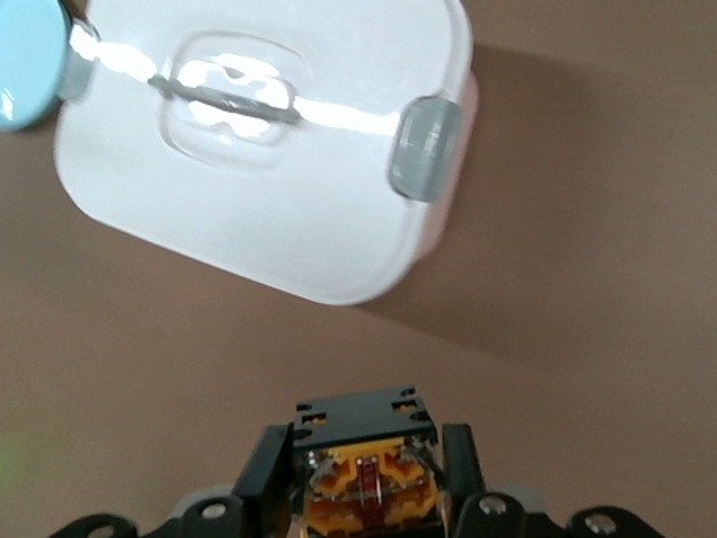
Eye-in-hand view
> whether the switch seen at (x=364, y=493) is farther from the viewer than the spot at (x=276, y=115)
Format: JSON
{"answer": false}
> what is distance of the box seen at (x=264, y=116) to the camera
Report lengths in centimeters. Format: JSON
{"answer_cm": 43}
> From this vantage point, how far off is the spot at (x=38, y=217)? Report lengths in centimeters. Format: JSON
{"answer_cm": 74}
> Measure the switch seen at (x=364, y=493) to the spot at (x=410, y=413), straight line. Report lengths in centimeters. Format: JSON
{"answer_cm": 2}
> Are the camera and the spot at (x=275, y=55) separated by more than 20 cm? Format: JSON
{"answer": true}
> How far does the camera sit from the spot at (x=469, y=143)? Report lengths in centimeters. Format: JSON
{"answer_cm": 52}
